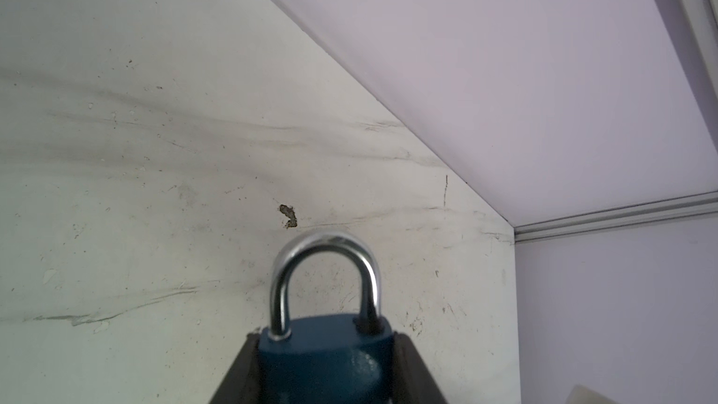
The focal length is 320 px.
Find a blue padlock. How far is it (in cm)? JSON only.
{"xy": [323, 356], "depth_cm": 8.1}
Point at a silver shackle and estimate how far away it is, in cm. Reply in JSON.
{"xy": [326, 240], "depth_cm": 8.7}
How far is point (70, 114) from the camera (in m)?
0.287
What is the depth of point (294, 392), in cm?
7.9
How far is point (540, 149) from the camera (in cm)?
60.1
